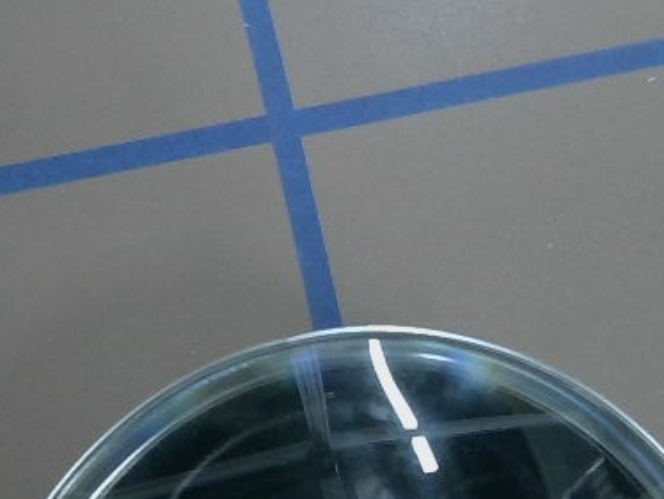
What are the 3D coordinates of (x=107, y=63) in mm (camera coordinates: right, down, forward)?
(-79, -65, 295)

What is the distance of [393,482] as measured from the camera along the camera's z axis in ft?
0.754

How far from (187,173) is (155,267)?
35mm

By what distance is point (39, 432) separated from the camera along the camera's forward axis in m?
0.265

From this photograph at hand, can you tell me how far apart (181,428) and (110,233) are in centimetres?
9.5

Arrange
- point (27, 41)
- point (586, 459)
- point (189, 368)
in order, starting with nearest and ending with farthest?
point (586, 459), point (189, 368), point (27, 41)

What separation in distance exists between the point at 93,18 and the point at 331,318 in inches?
5.34

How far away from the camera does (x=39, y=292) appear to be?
0.905 ft

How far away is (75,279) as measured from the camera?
277 millimetres

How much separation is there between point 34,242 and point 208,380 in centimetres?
10.6

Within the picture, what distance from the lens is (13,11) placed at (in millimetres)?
297

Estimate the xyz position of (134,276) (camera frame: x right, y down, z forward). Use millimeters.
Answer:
(-67, 9, 278)

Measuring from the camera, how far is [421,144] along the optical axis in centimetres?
29.3

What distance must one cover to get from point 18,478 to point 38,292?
0.061 meters

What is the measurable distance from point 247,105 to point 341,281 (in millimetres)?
70

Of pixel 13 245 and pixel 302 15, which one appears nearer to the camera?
pixel 13 245

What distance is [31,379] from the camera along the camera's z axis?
0.269 metres

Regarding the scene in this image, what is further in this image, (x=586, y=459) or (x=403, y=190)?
(x=403, y=190)

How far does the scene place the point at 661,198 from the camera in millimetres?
293

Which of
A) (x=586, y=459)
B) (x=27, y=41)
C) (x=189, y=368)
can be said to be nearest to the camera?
(x=586, y=459)

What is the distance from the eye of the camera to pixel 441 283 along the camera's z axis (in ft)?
0.927

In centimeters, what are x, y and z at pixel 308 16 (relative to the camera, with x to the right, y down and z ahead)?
(-0.9, -8.3, 30.2)
